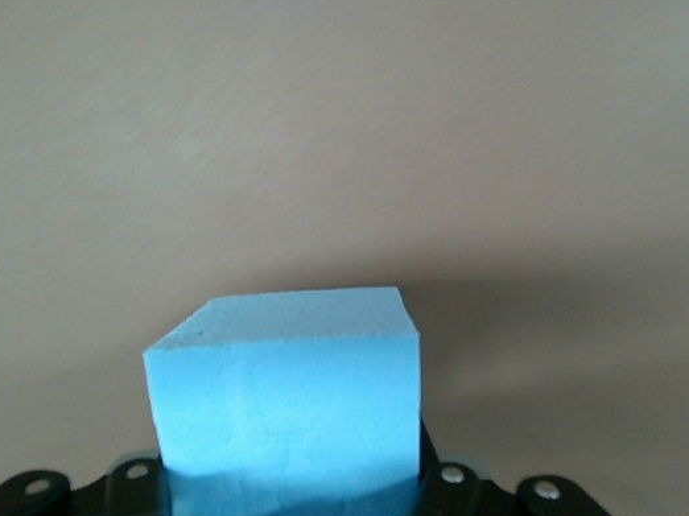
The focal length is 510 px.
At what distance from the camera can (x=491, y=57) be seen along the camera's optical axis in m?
0.169

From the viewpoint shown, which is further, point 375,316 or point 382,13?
point 382,13

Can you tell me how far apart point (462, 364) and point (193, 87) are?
131 mm

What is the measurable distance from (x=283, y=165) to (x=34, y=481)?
0.110m

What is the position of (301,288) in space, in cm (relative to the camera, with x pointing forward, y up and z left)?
(17.4, -1.0, 1.5)

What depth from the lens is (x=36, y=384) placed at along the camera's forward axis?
176 mm

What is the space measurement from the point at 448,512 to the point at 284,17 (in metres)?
0.151

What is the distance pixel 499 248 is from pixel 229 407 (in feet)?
0.351

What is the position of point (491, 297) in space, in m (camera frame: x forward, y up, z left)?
(0.176, -0.014, -0.051)

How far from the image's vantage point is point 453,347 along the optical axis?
0.581 ft

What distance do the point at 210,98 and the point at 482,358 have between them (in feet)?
0.420

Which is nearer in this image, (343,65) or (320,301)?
(320,301)

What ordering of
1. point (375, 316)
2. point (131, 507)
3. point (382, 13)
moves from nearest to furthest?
1. point (131, 507)
2. point (375, 316)
3. point (382, 13)

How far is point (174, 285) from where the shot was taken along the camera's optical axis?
0.174 metres

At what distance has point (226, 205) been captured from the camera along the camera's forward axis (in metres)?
0.171

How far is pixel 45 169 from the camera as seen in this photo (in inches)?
6.68

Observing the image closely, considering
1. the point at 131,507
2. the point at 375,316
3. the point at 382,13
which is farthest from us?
the point at 382,13

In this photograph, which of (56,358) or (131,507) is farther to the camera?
(56,358)

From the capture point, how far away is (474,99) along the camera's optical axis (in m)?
0.170

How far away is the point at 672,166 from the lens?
0.173 m

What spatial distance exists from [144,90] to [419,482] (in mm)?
145

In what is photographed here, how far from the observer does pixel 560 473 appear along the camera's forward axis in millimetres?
181

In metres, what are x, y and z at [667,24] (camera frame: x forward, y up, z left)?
(0.168, 0.079, -0.109)
